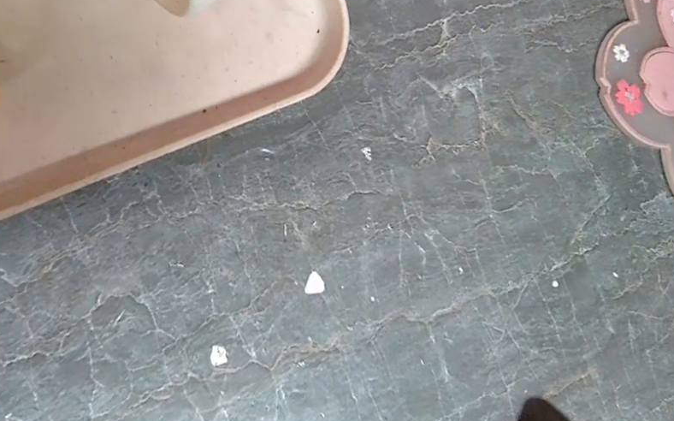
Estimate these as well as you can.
Operator: How far away from the viewer does the spot at pixel (446, 174) sit? Reply in plain English.
Robot: 28.6 centimeters, roughly.
Operator: Estimate the true distance between the spot at pixel (133, 223) and the spot at pixel (338, 348). Reply in plain English.
Robot: Around 9.8 centimeters, point to point.
Operator: Which of the spot at pixel (451, 347) and the spot at pixel (133, 223) is at the front, depth-wise? Reply in plain English.
Robot: Looks like the spot at pixel (133, 223).
Operator: How far does the camera sit from the spot at pixel (86, 310)? Reply in plain English.
Robot: That's 21.1 centimeters.
